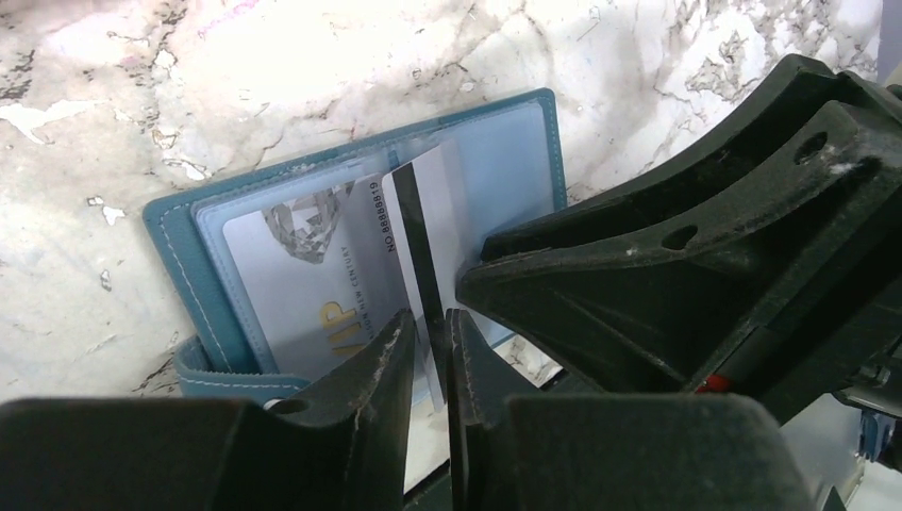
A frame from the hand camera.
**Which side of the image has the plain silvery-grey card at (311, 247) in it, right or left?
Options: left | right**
left

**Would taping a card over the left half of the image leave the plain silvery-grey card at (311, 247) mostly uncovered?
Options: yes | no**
no

